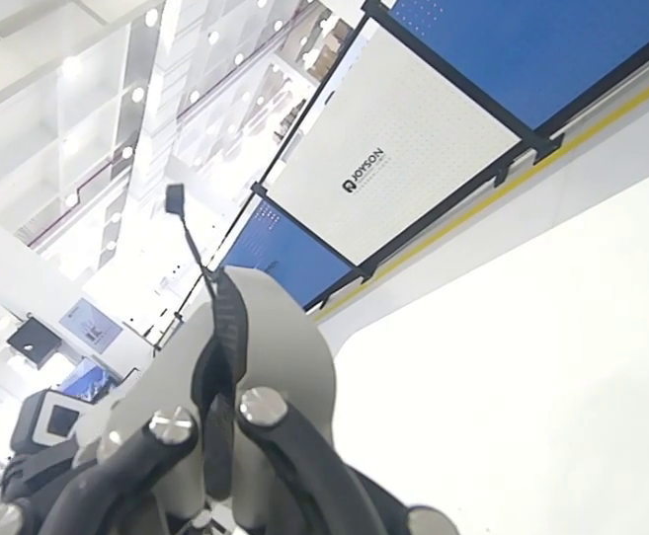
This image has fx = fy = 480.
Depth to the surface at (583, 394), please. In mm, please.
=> 312 mm.
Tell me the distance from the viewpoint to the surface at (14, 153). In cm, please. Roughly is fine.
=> 635 cm.
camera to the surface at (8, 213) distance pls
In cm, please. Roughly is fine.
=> 672 cm.
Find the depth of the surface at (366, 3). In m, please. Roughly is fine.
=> 2.34 m.
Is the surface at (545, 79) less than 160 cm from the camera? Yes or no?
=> No.
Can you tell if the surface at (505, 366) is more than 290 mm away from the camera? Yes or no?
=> Yes.
